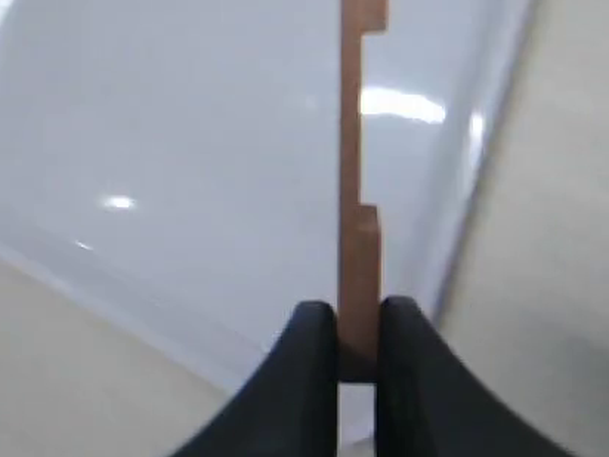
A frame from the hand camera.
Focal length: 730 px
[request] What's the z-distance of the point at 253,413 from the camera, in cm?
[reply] About 8.2 centimeters.
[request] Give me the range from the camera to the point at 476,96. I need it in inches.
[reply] About 9.2 inches.
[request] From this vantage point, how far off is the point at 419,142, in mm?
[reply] About 249 millimeters.
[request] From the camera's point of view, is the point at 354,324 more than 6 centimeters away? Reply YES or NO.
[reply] YES.
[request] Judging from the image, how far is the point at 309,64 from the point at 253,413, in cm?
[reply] About 20.6 centimeters.
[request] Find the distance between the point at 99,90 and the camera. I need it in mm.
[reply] About 322 millimeters.
